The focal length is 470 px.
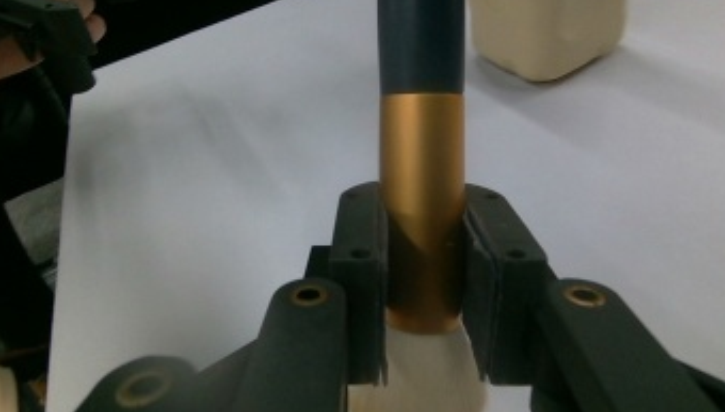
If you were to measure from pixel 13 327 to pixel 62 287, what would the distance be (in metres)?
0.285

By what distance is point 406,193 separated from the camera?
7.6 cm

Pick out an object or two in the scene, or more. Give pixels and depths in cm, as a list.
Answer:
- gold ferrule [421, 203]: 7.6 cm

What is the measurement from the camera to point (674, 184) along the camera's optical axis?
0.712 ft

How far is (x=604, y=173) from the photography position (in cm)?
23.2

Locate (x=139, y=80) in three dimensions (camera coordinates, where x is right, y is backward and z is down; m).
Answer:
(-0.220, -0.460, -0.125)

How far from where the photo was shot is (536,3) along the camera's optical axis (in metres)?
0.253

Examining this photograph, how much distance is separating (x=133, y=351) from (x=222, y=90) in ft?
0.783

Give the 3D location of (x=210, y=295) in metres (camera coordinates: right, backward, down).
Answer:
(-0.078, -0.241, 0.046)

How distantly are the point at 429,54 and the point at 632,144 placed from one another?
0.711ft

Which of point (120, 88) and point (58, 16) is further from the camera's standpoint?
point (120, 88)

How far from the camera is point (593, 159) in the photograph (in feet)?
0.791

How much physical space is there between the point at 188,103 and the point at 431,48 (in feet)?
1.205

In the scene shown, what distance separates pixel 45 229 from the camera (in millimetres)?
1532

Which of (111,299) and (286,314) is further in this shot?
(111,299)

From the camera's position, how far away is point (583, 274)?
19.7cm

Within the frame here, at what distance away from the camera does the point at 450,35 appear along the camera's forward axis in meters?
0.072

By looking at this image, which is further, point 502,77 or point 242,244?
point 502,77
